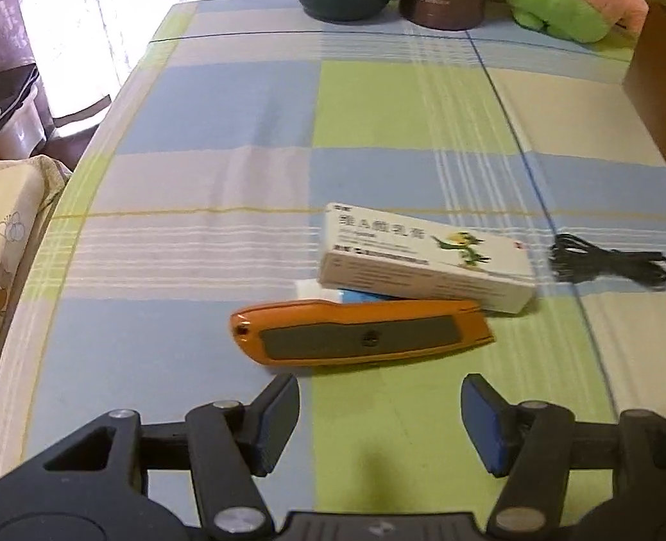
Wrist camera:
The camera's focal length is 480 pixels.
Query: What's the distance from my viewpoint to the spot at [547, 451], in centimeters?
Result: Estimated at 7.7 cm.
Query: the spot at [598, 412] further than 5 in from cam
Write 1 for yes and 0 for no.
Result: 1
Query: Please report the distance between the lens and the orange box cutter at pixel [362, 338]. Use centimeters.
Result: I'd estimate 24.7 cm.
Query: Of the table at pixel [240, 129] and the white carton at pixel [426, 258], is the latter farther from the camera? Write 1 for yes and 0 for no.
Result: 0
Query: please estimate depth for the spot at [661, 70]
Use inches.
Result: Roughly 14.2 in from the viewpoint.
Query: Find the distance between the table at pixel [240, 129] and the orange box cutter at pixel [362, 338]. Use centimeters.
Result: Somewhere around 23.3 cm.
